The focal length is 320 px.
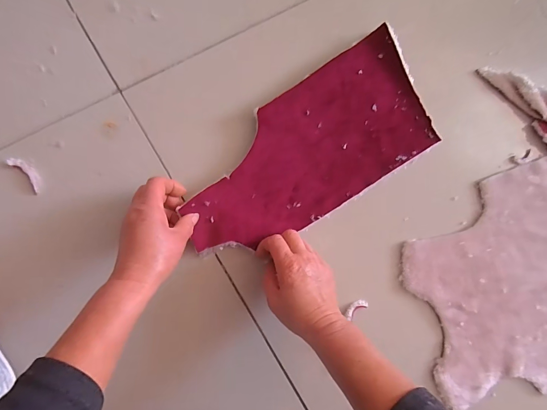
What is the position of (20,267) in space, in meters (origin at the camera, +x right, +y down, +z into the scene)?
(-0.291, 0.072, 0.367)

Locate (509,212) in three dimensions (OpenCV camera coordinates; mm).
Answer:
(327, 11, 441)

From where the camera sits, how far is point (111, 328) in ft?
0.851

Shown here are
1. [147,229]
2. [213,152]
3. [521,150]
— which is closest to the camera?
[147,229]

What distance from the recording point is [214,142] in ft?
1.320

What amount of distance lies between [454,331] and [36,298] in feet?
1.729

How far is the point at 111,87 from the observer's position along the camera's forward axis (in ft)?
1.258

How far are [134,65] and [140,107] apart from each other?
0.165 feet

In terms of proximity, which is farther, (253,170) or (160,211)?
(253,170)

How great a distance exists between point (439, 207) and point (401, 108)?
0.482ft

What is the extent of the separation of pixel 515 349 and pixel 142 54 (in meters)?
0.632

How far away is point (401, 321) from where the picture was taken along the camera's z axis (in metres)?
0.436

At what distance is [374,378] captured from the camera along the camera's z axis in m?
0.278

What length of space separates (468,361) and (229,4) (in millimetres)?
568

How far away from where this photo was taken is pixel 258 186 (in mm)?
394

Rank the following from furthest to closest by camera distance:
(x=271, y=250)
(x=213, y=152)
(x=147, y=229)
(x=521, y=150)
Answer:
1. (x=521, y=150)
2. (x=213, y=152)
3. (x=271, y=250)
4. (x=147, y=229)

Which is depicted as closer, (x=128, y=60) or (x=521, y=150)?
(x=128, y=60)

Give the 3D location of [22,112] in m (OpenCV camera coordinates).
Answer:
(-0.290, -0.107, 0.368)

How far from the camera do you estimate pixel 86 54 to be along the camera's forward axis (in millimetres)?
379

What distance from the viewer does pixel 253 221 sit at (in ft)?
1.293

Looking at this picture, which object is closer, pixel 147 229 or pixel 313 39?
pixel 147 229

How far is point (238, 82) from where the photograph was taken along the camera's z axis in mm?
401

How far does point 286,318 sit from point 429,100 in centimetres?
35.1
